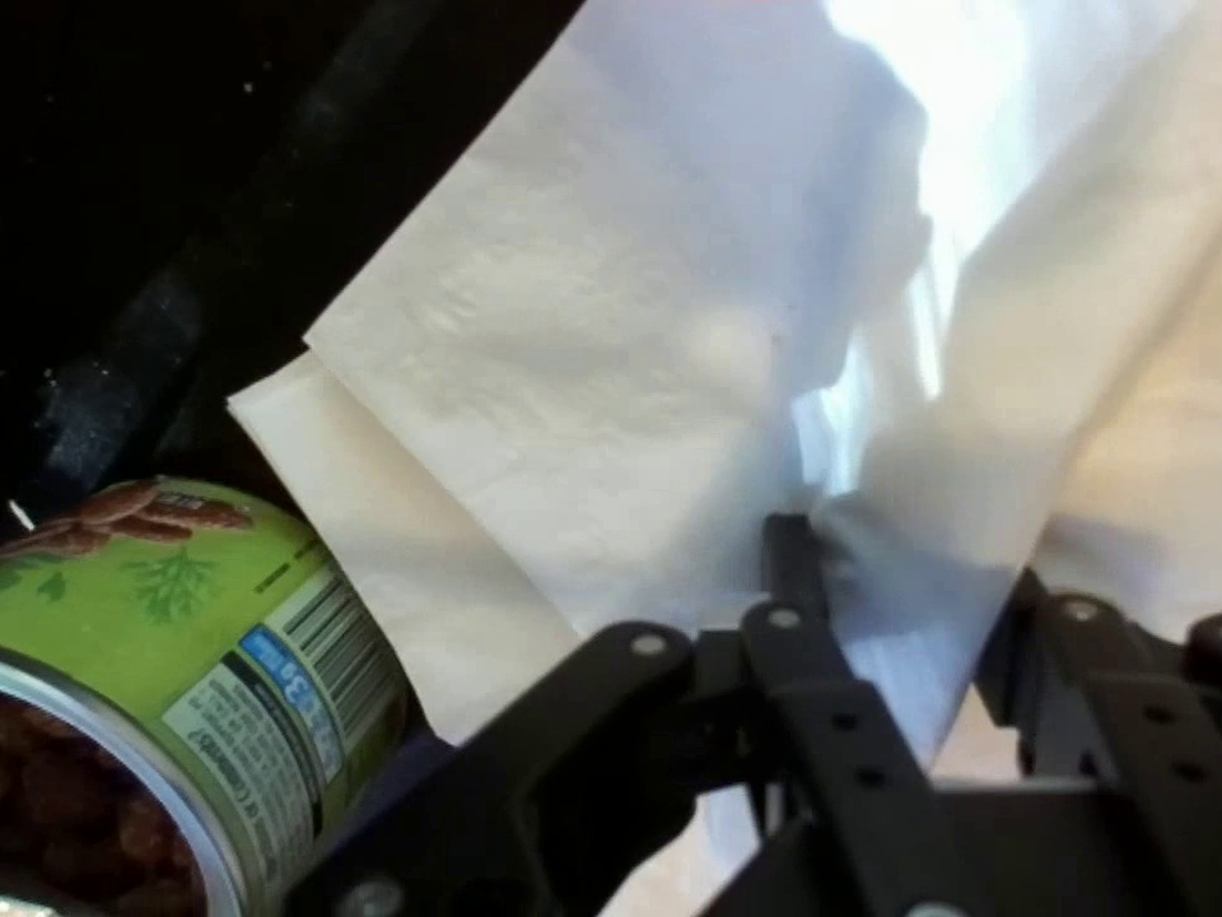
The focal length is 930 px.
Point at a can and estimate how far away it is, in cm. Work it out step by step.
Position in the image: (164, 619)
Edge pixels: (18, 540), (357, 792)
Size in the image = sqrt((357 - 18)^2 + (792 - 540)^2) = 422 px
True size: about 7.5 cm
Distance = focal length * true size / size in the image = 930 * 7.5 / 422 = 16.5 cm
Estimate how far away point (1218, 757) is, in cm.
9.1
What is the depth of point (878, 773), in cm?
8.9
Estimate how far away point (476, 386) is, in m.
0.167
